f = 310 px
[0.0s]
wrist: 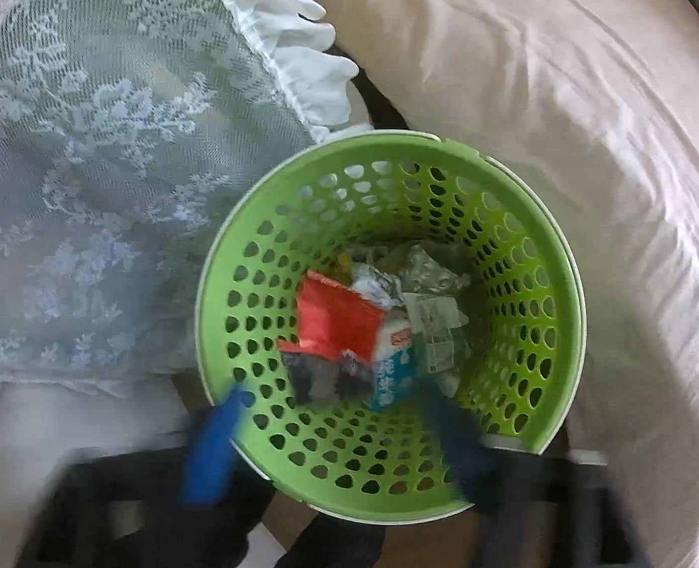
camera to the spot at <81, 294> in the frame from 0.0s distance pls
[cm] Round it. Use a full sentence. The spot at <81, 294> in the frame from 0.0s appears at a camera distance of 23 cm.
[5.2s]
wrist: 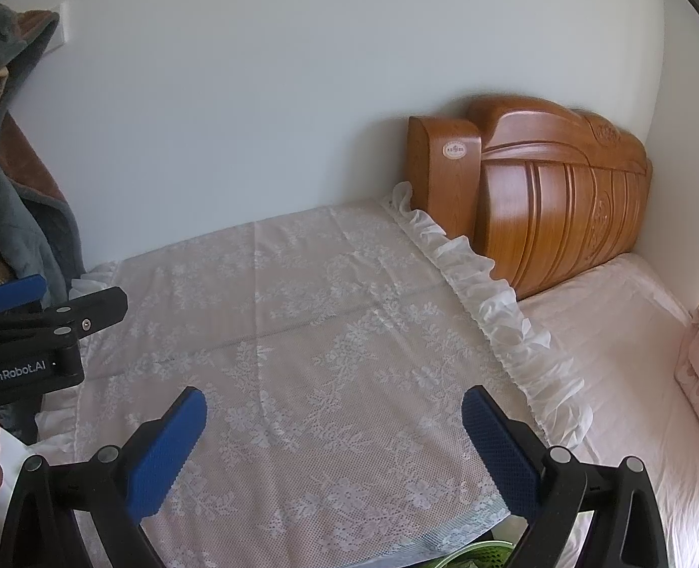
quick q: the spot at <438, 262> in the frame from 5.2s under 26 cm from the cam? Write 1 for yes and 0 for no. 0
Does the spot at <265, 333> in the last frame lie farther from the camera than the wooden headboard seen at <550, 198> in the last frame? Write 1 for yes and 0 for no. 0
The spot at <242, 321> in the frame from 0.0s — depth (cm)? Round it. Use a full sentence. The distance between the camera and the spot at <242, 321> in the frame from 0.0s comes out to 25 cm.
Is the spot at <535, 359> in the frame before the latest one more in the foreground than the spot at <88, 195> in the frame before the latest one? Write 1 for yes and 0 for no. 0
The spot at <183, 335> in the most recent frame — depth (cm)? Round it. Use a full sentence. The spot at <183, 335> in the most recent frame is at a depth of 38 cm.
